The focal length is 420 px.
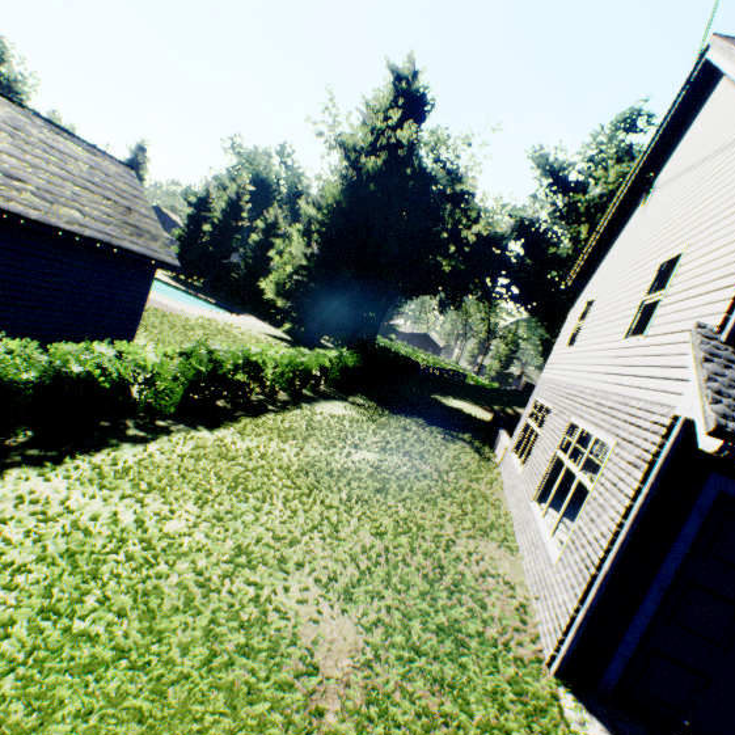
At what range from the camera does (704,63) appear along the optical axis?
9.11 meters

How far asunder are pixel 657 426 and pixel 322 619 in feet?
15.1

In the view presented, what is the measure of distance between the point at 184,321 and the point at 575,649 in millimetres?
23570

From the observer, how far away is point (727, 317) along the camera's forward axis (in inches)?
183

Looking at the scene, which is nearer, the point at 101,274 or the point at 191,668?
the point at 191,668

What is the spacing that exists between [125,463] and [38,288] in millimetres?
5356

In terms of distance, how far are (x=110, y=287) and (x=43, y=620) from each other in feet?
31.3

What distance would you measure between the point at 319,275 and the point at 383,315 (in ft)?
91.2

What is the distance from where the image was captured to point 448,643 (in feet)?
15.8

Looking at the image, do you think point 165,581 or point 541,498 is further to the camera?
point 541,498

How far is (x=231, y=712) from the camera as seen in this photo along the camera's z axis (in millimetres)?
3501

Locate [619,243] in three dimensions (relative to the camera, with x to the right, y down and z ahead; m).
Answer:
(6.86, -3.38, 11.52)

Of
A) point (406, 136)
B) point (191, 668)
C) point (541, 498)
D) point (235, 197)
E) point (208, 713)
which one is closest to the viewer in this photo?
point (208, 713)

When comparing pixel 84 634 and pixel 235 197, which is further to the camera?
pixel 235 197

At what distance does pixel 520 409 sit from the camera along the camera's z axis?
120 feet

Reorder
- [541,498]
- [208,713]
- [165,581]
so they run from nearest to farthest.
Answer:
[208,713], [165,581], [541,498]

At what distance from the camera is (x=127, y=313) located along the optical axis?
480 inches

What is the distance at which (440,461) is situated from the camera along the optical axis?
492 inches

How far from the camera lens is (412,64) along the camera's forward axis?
34748 millimetres

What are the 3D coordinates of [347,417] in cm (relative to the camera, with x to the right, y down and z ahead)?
(-74, 188, 1563)

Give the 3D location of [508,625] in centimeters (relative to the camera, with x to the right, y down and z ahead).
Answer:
(189, 346, 555)

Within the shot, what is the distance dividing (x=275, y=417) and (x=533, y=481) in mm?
7510

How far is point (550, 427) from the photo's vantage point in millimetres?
10054
